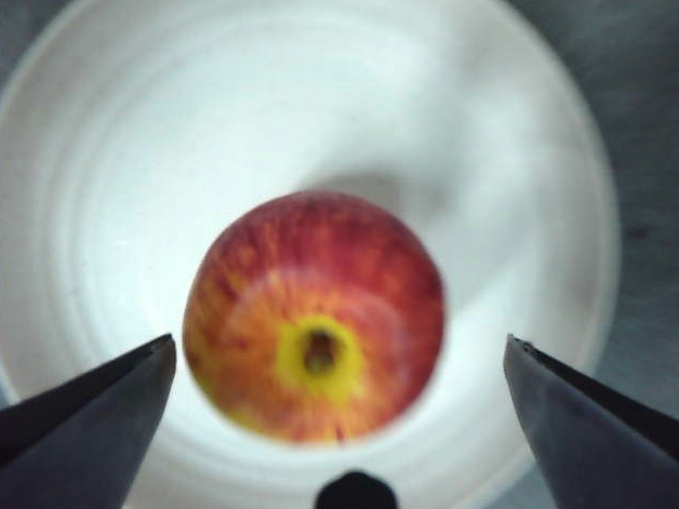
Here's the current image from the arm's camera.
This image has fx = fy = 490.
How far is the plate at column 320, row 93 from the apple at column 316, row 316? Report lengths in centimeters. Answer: A straight line from the plate at column 320, row 93 to the apple at column 316, row 316 would be 8.9 centimeters long.
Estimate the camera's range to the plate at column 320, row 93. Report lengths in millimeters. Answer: The estimated depth of the plate at column 320, row 93 from the camera is 169 millimeters.
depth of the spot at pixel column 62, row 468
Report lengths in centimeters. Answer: The spot at pixel column 62, row 468 appears at a camera distance of 8.4 centimeters.
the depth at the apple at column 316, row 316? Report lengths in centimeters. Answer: In camera coordinates, the apple at column 316, row 316 has a depth of 11.4 centimeters.
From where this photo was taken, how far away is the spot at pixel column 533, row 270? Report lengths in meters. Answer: The spot at pixel column 533, row 270 appears at a camera distance of 0.178 meters.
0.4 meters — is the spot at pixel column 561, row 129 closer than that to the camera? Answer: yes
